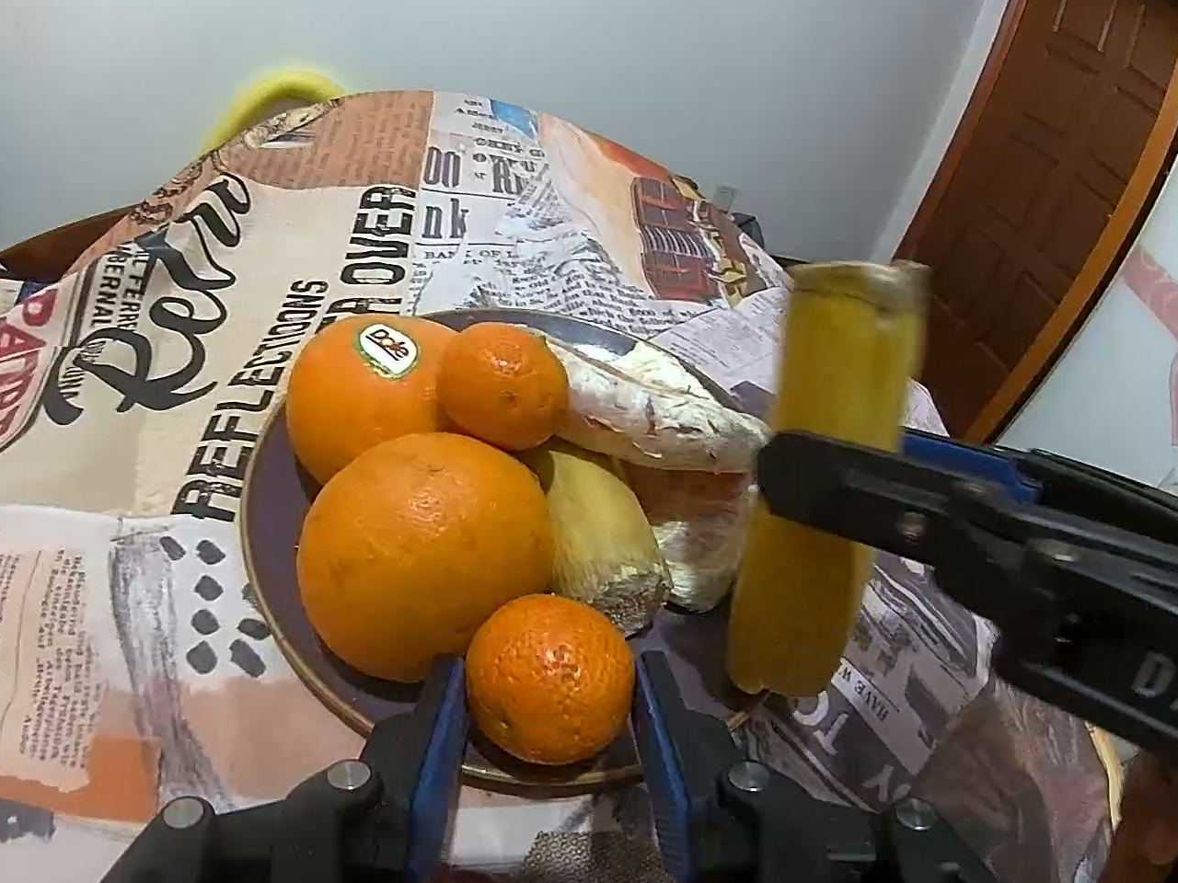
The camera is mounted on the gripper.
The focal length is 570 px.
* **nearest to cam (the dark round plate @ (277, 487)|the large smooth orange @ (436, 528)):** large smooth orange
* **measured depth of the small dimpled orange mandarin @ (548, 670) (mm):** 105
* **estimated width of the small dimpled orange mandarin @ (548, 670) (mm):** 34
